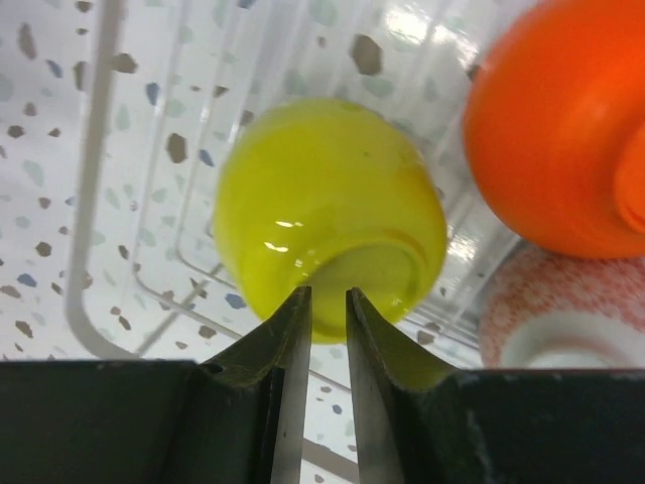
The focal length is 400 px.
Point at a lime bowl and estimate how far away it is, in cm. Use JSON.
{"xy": [323, 202], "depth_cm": 14.5}
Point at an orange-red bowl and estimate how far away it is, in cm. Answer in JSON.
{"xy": [564, 121], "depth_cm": 12.8}
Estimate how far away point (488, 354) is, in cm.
20.9
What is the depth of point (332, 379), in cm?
30.1
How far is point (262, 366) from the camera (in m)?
0.08
